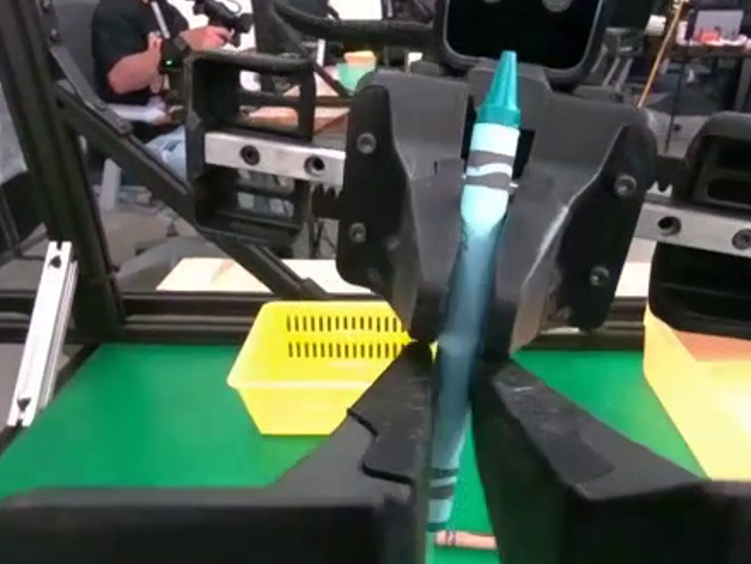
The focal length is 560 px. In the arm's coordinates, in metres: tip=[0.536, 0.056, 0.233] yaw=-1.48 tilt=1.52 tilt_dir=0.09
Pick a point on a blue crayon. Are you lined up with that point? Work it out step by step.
Blue crayon: pixel (497, 130)
Spot straight below the gripper: (462, 372)
Error right in the picture ≈ 0.008 m
Error up in the picture ≈ 0.016 m
Picture right, in the arm's axes = (cos(yaw), sin(yaw)) = (cos(-1.48), sin(-1.48)) = (0.091, -0.996)
Picture up, in the arm's axes = (-sin(yaw), cos(yaw)) = (0.996, 0.091)
Move = error right × picture right + error up × picture up = 0.008 × (0.091, -0.996) + 0.016 × (0.996, 0.091) = (0.017, -0.007) m
Goal = tip + move = (0.536, 0.056) + (0.017, -0.007) = (0.553, 0.049) m
Length of the move = √(0.017² + (-0.007)²) = 0.018 m
Lined up (within 0.02 m)? 0.018 < 0.02, so yes
